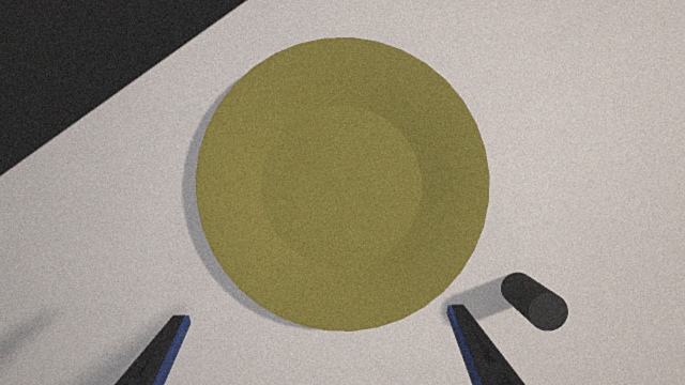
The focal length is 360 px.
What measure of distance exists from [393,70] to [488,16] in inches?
3.69

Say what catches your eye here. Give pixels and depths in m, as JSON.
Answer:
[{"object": "plate", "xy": [343, 184], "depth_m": 0.316}, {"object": "cylinder", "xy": [534, 302], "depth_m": 0.264}]

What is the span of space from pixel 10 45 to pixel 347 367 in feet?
2.516

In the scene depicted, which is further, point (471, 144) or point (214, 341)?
point (214, 341)

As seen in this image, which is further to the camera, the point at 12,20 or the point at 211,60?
the point at 12,20

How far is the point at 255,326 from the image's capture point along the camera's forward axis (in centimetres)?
33.3

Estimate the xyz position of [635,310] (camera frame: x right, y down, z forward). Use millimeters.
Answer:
(251, 102, 312)

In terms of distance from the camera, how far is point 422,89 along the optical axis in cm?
29.6

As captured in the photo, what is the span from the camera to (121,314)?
13.40 inches

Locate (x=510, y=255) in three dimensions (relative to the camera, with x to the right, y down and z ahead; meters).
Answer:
(0.145, 0.054, 0.316)

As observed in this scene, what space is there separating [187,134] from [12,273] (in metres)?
0.217

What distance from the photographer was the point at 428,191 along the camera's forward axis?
1.018 ft

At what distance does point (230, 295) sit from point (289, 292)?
0.196ft

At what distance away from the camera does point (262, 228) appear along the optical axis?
0.320m

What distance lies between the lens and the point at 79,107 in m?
0.899

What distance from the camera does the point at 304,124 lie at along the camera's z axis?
315 millimetres

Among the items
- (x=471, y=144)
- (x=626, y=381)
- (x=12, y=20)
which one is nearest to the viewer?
(x=471, y=144)

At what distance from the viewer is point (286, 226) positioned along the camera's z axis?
1.054 ft
